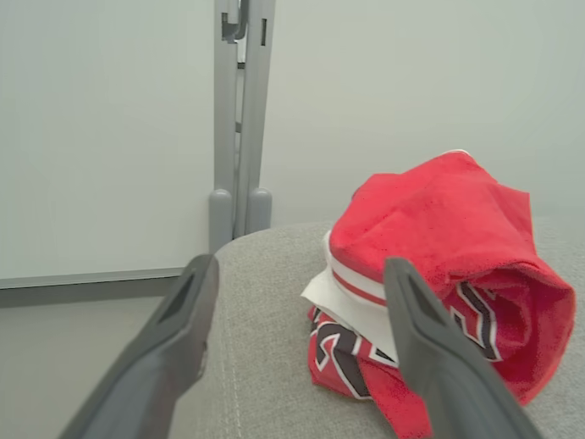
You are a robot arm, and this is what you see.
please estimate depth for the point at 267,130 I'd estimate 670 mm.
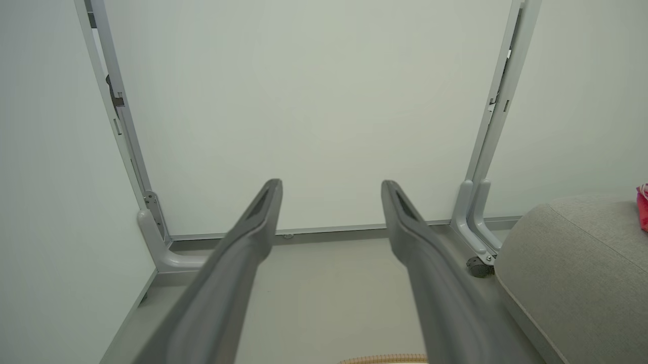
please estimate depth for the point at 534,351 I'd estimate 543 mm.
